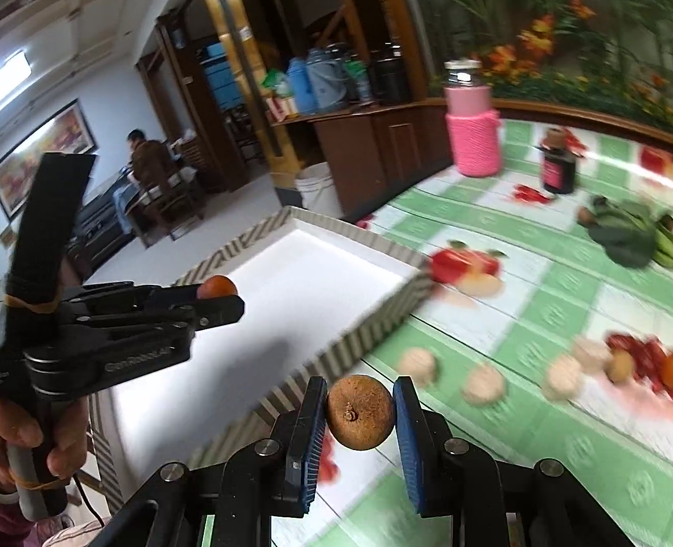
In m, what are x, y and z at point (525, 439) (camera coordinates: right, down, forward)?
(0.120, 0.103, 0.154)

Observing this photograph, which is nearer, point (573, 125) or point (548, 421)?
point (548, 421)

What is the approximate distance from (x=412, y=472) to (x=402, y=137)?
1542mm

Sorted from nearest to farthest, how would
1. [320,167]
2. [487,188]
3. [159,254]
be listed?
[487,188]
[320,167]
[159,254]

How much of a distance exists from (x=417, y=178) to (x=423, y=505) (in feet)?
1.587

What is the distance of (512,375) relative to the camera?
19.4 cm

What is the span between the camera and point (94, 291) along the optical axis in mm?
160

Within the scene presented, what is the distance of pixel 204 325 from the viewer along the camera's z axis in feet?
0.574

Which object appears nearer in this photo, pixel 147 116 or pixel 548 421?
pixel 548 421

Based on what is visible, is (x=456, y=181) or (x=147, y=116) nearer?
(x=456, y=181)

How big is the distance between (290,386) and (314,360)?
2.4 cm

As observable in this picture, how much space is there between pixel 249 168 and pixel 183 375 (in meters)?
4.273

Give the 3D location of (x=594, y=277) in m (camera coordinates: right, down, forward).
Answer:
(0.251, -0.004, 0.233)

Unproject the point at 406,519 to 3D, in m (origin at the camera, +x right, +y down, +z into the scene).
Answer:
(0.039, 0.141, 0.139)

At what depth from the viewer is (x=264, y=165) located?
4102 millimetres

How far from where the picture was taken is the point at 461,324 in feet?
0.807

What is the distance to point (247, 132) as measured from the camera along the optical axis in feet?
13.302

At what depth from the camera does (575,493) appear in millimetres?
45

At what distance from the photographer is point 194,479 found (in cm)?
6.6

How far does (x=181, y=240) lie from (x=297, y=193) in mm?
1411

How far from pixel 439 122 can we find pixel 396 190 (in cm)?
107.3

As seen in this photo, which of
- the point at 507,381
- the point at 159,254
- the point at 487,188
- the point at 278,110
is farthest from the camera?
the point at 159,254

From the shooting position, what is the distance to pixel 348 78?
55.75 inches
